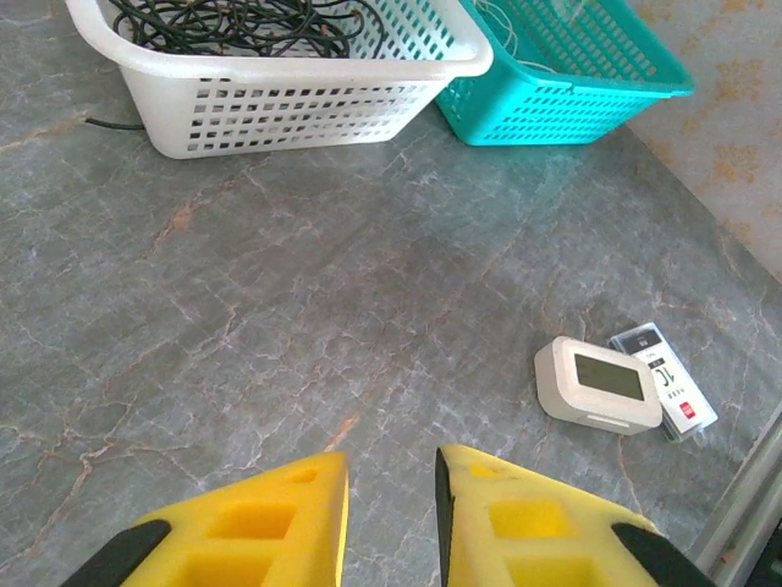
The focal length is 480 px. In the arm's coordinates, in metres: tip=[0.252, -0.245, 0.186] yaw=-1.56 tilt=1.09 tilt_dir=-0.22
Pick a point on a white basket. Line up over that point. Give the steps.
White basket: at (204, 107)
Where the gripper would land: (252, 558)
Error right in the picture ≈ -0.071 m
Error up in the picture ≈ 0.218 m
Picture right, in the arm's axes = (cos(yaw), sin(yaw)) = (cos(-1.56), sin(-1.56)) = (0.011, -1.000)
Picture up, in the arm's axes = (-sin(yaw), cos(yaw)) = (1.000, 0.011)
Move = error right * picture right + error up * picture up = -0.071 * (0.011, -1.000) + 0.218 * (1.000, 0.011) = (0.217, 0.073) m
Target = tip + move = (0.252, -0.245) + (0.217, 0.073) = (0.469, -0.172) m
Distance to move = sqrt(0.217^2 + 0.073^2) = 0.229 m
Lined up before the move (within 0.02 m)? 0.229 >= 0.02, so no
